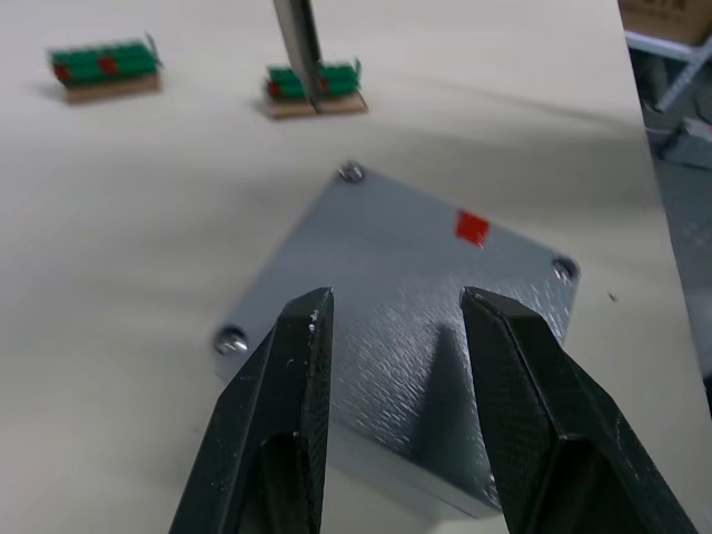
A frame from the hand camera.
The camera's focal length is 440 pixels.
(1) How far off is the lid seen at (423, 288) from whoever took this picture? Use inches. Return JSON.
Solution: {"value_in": 4.5}
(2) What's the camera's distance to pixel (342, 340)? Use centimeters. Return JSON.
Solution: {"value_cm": 10.1}
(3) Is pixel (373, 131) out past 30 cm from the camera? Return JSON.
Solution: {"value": false}
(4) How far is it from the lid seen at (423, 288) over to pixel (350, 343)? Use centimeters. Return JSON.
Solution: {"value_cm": 2.6}
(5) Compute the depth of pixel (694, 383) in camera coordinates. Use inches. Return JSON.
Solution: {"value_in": 6.1}
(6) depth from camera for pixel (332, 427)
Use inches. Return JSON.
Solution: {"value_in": 3.6}
